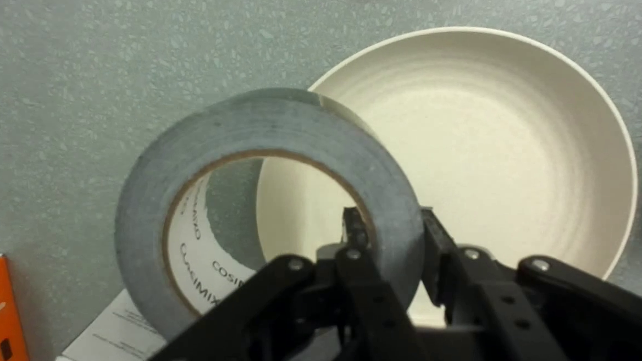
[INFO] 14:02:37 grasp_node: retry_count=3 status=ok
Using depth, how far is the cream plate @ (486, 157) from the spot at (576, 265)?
about 0.103 m

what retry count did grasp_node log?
3 retries

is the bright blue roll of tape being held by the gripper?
The tape is grey, not blue.

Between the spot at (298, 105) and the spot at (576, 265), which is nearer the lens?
the spot at (298, 105)

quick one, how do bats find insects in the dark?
Most insect-eating bats use echolocation, making high-pitched calls and listening for the echoes.

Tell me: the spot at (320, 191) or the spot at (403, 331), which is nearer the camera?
the spot at (403, 331)

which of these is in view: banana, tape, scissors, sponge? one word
Tape

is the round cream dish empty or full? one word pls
Empty

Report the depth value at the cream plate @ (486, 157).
about 0.300 m

